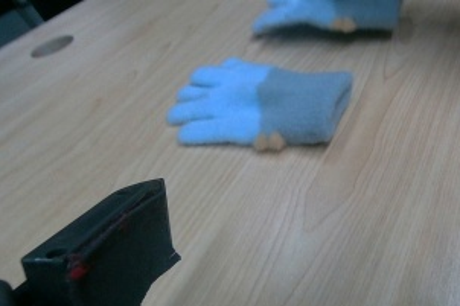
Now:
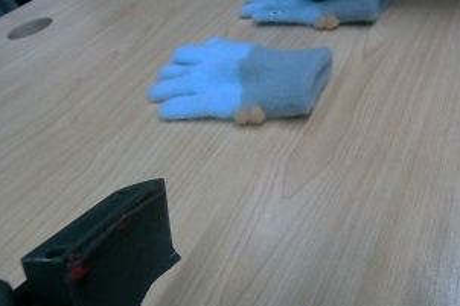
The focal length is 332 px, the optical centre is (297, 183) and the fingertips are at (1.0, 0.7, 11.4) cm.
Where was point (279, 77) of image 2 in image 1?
[298, 103]
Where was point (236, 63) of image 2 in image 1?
[255, 86]
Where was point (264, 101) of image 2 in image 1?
[283, 127]
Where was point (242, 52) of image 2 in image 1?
[261, 75]
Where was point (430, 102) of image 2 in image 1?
[454, 129]
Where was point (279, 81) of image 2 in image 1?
[299, 107]
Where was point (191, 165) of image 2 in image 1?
[210, 193]
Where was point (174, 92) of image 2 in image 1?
[192, 115]
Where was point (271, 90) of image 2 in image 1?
[291, 117]
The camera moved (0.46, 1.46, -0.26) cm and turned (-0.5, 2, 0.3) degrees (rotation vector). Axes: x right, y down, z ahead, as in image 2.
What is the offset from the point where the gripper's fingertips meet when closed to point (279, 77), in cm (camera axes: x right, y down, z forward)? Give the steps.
Same point in image 1: (298, 103)
Lens distortion: small
Corrected for the turn = (298, 103) rotated by (0.5, -2, -0.3) degrees = (286, 100)
Parallax in y = 100 - 77 = 23 px
Pixels from centre = 100 - 183 = -83 px
Depth = (focal length × move down - pixels from centre × move ahead) / parallax = (332 × 1.46 - (-83) × (-0.26)) / 23 = (484.72 - 21.58) / 23 = 463.14 / 23 = 20.1 cm
Right of the camera = (x - centre x) × depth / focal length = (279 - 297) × 20.1 / 332 = -1.1 cm
Down from the camera = (y - centre y) × depth / focal length = (77 - 183) × 20.1 / 332 = -6.4 cm
From the fingertips = (right, down, depth) - fingertips = (-1.1, -6.4, 20.1) - (1.0, 0.7, 11.4) = (-2.1, -7.1, 8.7) cm
Between the fingers? no
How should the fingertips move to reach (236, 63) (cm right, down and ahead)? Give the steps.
Same point in image 1: (255, 86)
Lens distortion: small
Corrected for the turn = (255, 86) rotated by (0.5, -2, -0.3) degrees = (243, 83)
Parallax in y = 83 - 63 = 20 px
Pixels from centre = 83 - 183 = -100 px
Depth = (focal length × move down - pixels from centre × move ahead) / parallax = (332 × 1.46 - (-100) × (-0.26)) / 20 = (484.72 - 26) / 20 = 458.72 / 20 = 22.9 cm
Right of the camera = (x - centre x) × depth / focal length = (236 - 297) × 22.9 / 332 = -4.2 cm
Down from the camera = (y - centre y) × depth / focal length = (63 - 183) × 22.9 / 332 = -8.3 cm
From the fingertips = (right, down, depth) - fingertips = (-4.2, -8.3, 22.9) - (1.0, 0.7, 11.4) = (-5.2, -9.0, 11.5) cm
Between the fingers? no
